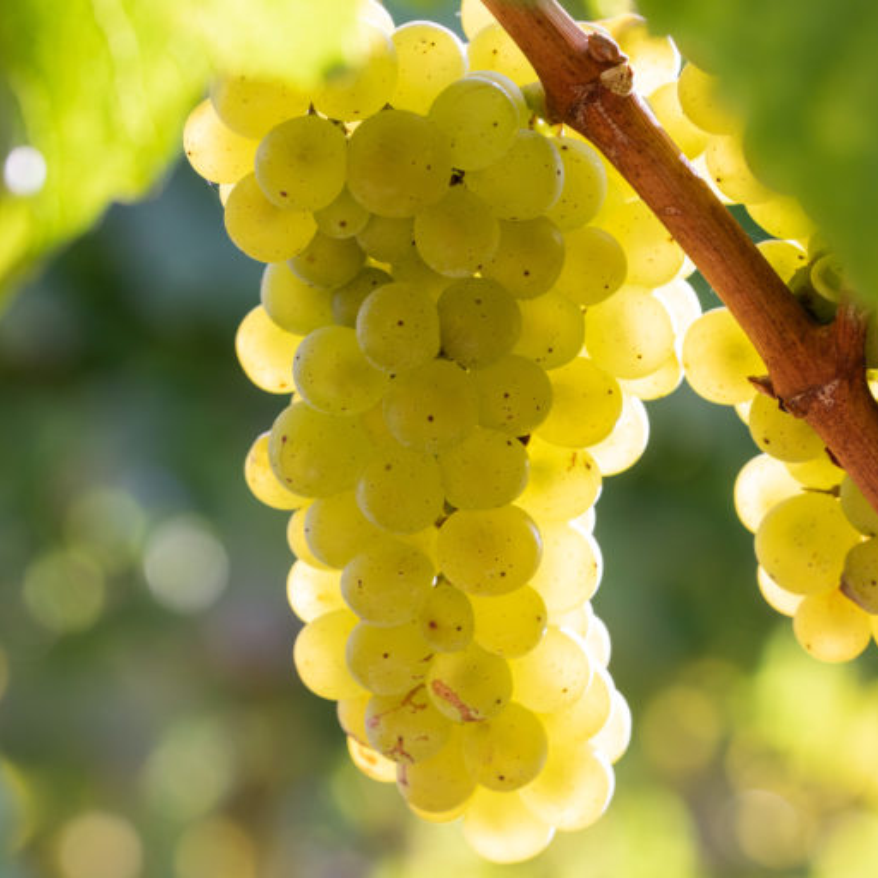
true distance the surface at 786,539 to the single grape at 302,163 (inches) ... 4
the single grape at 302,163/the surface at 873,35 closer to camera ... surface at 873,35
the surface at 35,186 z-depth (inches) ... 10
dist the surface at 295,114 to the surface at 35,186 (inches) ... 3
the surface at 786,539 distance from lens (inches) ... 13
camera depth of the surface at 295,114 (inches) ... 12
